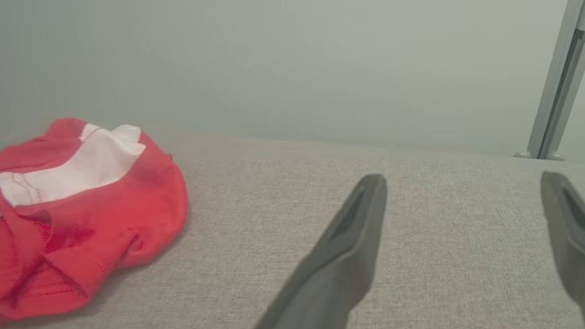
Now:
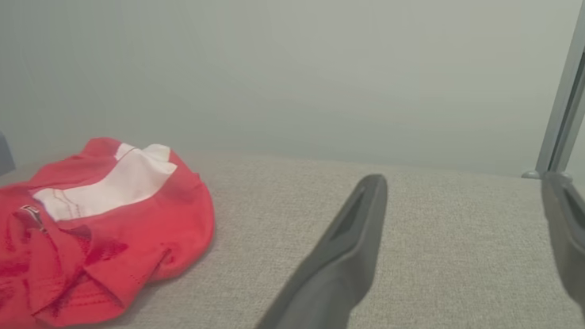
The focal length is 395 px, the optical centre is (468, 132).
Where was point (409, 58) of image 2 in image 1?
[396, 35]
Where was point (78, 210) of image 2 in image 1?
[39, 195]
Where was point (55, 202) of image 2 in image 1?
[14, 187]
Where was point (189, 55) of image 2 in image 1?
[164, 35]
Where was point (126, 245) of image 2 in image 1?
[92, 231]
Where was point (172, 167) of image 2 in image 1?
[141, 148]
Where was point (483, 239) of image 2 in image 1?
[474, 218]
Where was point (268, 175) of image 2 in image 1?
[248, 157]
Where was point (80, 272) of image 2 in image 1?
[40, 260]
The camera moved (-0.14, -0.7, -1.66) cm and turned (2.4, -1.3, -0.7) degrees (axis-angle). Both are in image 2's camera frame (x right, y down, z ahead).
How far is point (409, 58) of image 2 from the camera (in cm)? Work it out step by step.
Match in image 1: (396, 35)
Lens distortion: small
With the camera's turn undone = (396, 35) rotated by (-2.4, 1.3, 0.7) degrees = (407, 52)
Shift in y = 52 - 58 = -6 px, too small to triangulate
Depth by eye: about 67.7 cm
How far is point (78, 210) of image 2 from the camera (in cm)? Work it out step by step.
Match in image 1: (39, 195)
Lens distortion: too large to triangulate
Depth by eye: about 24.9 cm
